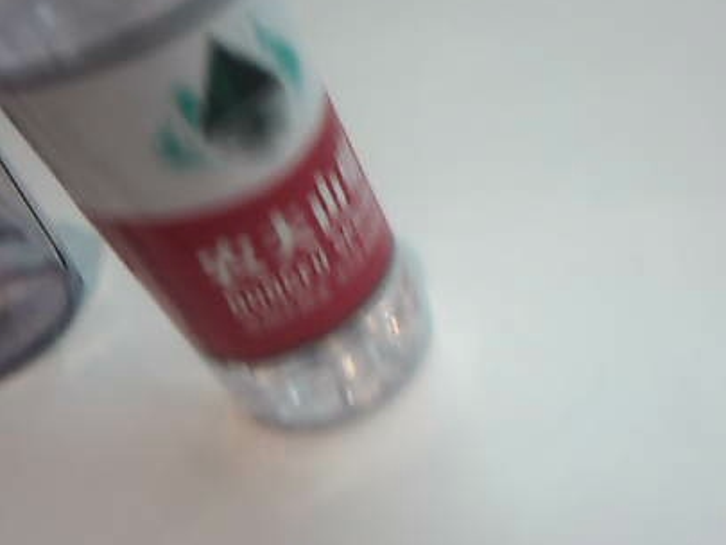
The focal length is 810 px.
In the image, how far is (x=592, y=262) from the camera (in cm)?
24.4

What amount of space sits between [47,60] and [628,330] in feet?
0.513

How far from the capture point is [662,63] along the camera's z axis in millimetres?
309

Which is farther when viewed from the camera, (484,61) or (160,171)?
(484,61)

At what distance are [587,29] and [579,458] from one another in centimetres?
21.6

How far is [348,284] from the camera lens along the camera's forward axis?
202 millimetres

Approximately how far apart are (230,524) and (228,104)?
11.5 cm

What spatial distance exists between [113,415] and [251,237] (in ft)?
0.378

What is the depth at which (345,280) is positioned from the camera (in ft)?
0.656

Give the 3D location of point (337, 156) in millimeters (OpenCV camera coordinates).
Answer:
(-6, -27, 192)

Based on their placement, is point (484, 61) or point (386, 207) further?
point (484, 61)

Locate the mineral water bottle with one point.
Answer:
(223, 151)

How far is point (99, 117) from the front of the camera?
157mm

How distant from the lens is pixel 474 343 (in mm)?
237

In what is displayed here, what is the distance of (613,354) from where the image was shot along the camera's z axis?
21.7 cm

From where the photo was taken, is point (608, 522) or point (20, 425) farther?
point (20, 425)

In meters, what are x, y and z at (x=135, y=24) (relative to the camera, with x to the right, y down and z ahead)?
(-0.040, -0.044, 0.148)

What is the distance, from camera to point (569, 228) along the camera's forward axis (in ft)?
0.849
